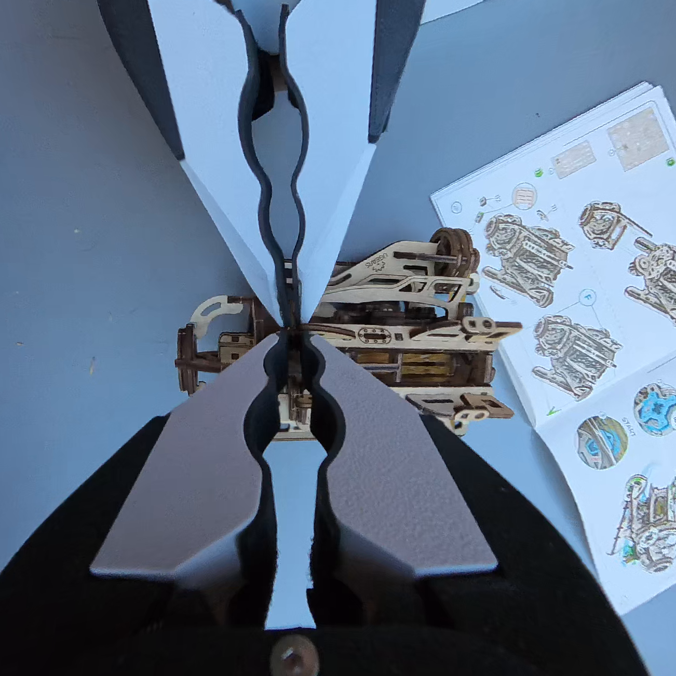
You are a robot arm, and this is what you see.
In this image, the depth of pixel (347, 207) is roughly 14.2 cm.
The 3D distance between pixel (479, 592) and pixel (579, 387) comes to 24.2 cm.
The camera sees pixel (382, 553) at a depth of 6.5 cm.
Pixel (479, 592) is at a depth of 6.1 cm.
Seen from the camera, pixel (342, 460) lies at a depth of 8.2 cm.
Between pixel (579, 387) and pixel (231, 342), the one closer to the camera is pixel (231, 342).
